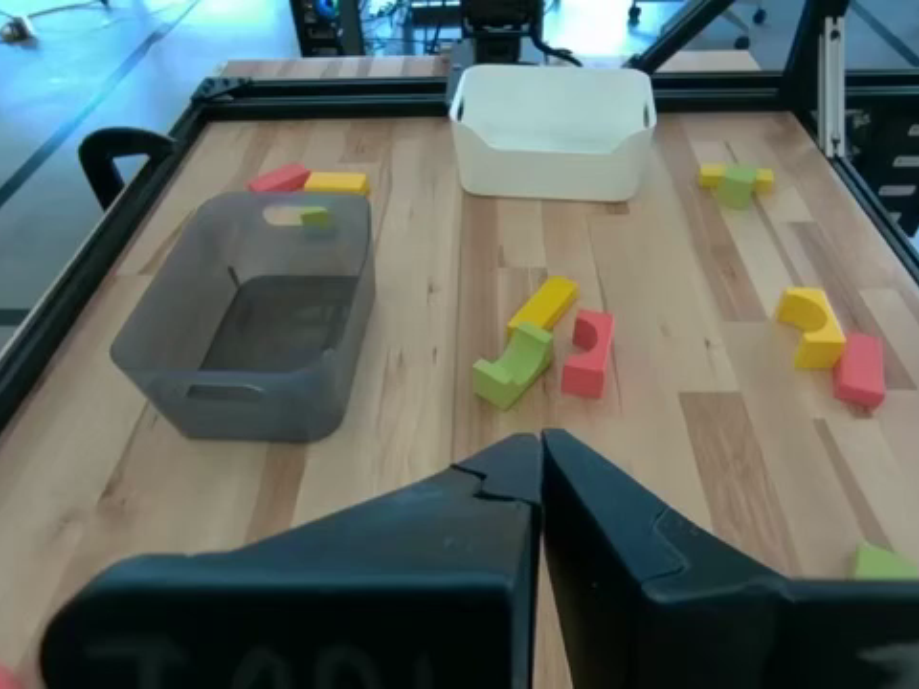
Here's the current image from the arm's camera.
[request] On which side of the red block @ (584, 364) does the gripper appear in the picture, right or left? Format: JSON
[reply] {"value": "left"}
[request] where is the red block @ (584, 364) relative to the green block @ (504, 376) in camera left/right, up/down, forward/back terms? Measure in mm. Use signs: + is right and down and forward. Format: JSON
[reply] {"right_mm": 57, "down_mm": -8, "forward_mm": 2}
